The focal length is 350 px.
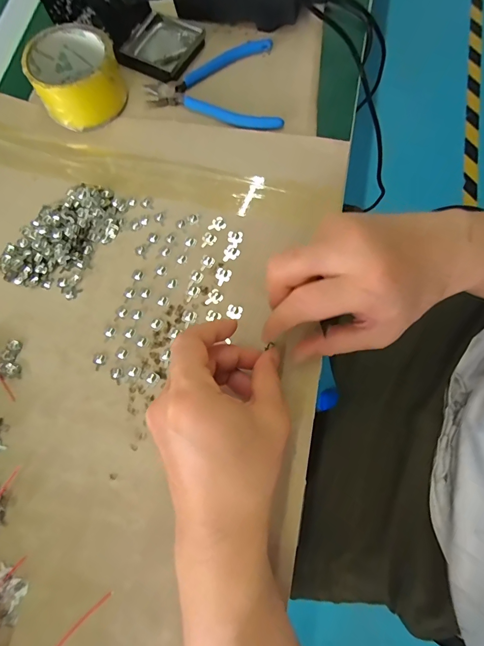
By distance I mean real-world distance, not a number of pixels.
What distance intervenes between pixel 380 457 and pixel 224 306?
0.820 feet

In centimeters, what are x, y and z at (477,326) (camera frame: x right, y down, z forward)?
(26.2, 0.4, 39.0)

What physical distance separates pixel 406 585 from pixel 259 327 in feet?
0.982

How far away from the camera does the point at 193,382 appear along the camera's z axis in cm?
19.9

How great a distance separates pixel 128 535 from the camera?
26.0 centimetres

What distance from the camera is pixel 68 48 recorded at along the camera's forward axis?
1.204 feet

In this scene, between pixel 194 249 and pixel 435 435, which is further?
pixel 435 435

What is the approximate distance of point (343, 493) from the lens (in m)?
0.377

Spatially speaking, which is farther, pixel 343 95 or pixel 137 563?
pixel 343 95

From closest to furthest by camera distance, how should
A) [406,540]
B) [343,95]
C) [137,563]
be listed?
[137,563] → [406,540] → [343,95]

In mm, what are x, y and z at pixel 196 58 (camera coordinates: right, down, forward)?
(-52, -300, 398)

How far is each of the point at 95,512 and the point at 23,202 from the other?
295 millimetres

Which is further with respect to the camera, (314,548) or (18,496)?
(314,548)

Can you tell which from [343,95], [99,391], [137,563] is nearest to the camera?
[137,563]

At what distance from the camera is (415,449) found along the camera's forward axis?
0.387 meters

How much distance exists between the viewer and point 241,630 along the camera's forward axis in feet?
0.578

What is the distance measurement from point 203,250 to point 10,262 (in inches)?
7.13

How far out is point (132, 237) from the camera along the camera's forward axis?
33.2 centimetres

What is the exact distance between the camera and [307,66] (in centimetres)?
37.9

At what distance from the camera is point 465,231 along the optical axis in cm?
24.3

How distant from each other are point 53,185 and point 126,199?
7.8 centimetres

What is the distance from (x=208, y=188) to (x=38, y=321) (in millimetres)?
199

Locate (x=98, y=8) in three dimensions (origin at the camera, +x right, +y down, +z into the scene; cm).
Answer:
(-14.2, -31.2, 34.9)
